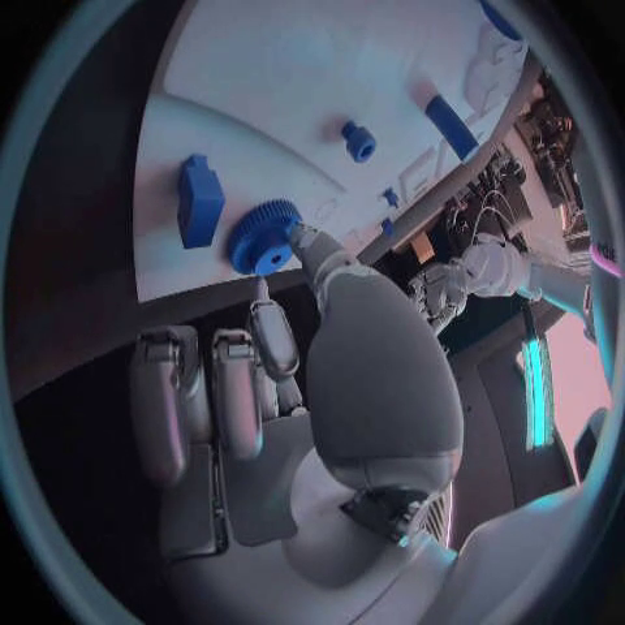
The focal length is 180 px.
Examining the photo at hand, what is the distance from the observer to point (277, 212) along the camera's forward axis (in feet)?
0.332

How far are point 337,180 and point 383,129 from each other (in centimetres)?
4.7

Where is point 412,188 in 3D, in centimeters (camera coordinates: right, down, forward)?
(14.2, -13.6, 19.2)

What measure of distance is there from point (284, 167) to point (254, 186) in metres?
0.019

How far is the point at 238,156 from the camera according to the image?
65 mm

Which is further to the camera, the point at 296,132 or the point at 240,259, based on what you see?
the point at 240,259

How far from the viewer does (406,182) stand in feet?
0.564

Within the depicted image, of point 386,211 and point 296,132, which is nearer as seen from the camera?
point 296,132

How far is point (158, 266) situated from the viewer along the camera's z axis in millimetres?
85

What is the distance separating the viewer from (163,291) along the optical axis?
0.345 feet

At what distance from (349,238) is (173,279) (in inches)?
9.27

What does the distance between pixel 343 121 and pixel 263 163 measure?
4.8cm

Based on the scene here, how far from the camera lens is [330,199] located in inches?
5.51

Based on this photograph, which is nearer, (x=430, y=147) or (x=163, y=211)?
(x=163, y=211)

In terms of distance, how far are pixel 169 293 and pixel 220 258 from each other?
49 millimetres

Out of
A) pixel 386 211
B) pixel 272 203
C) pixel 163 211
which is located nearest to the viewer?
pixel 163 211

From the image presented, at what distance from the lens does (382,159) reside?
0.399ft

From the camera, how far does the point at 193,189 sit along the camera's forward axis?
0.049 meters

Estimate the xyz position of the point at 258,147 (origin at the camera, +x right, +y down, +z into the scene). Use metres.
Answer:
(-0.023, -0.062, 0.067)

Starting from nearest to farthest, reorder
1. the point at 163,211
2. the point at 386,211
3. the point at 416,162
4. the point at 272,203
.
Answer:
the point at 163,211 → the point at 272,203 → the point at 416,162 → the point at 386,211

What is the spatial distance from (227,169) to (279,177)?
0.033 meters

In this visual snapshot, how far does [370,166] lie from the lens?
0.403ft

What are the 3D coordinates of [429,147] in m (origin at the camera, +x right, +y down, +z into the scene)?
(0.130, -0.142, 0.130)
